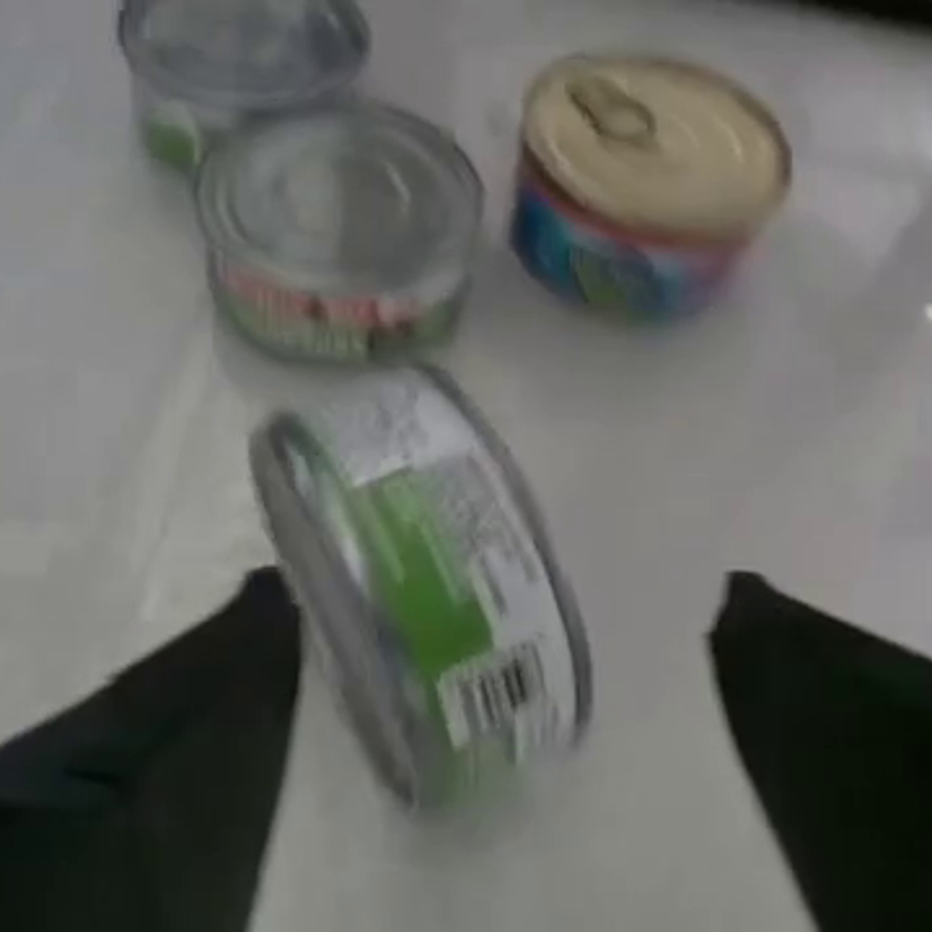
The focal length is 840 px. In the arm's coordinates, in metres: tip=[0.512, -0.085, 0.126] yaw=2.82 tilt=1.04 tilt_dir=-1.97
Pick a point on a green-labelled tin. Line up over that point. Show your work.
Green-labelled tin: pixel (425, 617)
Where the gripper would land: (472, 706)
Offset right in the image ≈ -0.009 m
Offset up in the image ≈ 0.010 m
Image right, in the arm's axes = (cos(yaw), sin(yaw)) = (cos(2.82), sin(2.82)) = (-0.949, 0.316)
Image up, in the arm's axes = (-sin(yaw), cos(yaw)) = (-0.316, -0.949)
Move = offset right × image right + offset up × image up = -0.009 × (-0.949, 0.316) + 0.010 × (-0.316, -0.949) = (0.005, -0.012) m
Goal = tip + move = (0.512, -0.085) + (0.005, -0.012) = (0.517, -0.097) m
Length of the move = √(0.005² + (-0.012)²) = 0.013 m
Lined up before the move (within 0.02 m)? 0.013 < 0.02, so yes
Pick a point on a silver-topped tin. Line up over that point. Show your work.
Silver-topped tin: pixel (343, 231)
Where the gripper would land: (472, 706)
Offset right in the image ≈ -0.029 m
Offset up in the image ≈ 0.150 m
Image right, in the arm's axes = (cos(yaw), sin(yaw)) = (cos(2.82), sin(2.82)) = (-0.949, 0.316)
Image up, in the arm's axes = (-sin(yaw), cos(yaw)) = (-0.316, -0.949)
Move = offset right × image right + offset up × image up = -0.029 × (-0.949, 0.316) + 0.150 × (-0.316, -0.949) = (-0.020, -0.152) m
Goal = tip + move = (0.512, -0.085) + (-0.020, -0.152) = (0.492, -0.237) m
Length of the move = √((-0.020)² + (-0.152)²) = 0.153 m
Lined up before the move (within 0.02 m)? 0.153 ≥ 0.02, so no
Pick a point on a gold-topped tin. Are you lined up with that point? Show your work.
Gold-topped tin: pixel (653, 179)
Where the gripper would land: (472, 706)
Offset right in the image ≈ 0.061 m
Offset up in the image ≈ 0.173 m
Image right, in the arm's axes = (cos(yaw), sin(yaw)) = (cos(2.82), sin(2.82)) = (-0.949, 0.316)
Image up, in the arm's axes = (-sin(yaw), cos(yaw)) = (-0.316, -0.949)
Move = offset right × image right + offset up × image up = 0.061 × (-0.949, 0.316) + 0.173 × (-0.316, -0.949) = (-0.113, -0.145) m
Goal = tip + move = (0.512, -0.085) + (-0.113, -0.145) = (0.399, -0.230) m
Length of the move = √((-0.113)² + (-0.145)²) = 0.184 m
Lined up (within 0.02 m)? 0.184 ≥ 0.02, so no
